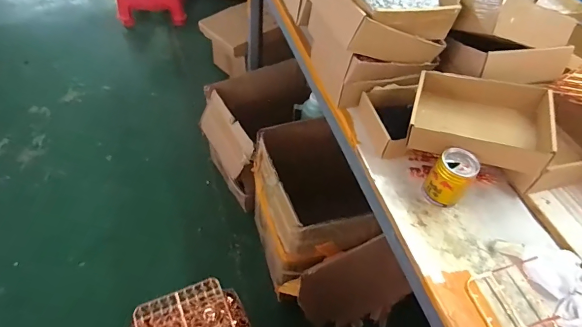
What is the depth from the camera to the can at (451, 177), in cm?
62.3
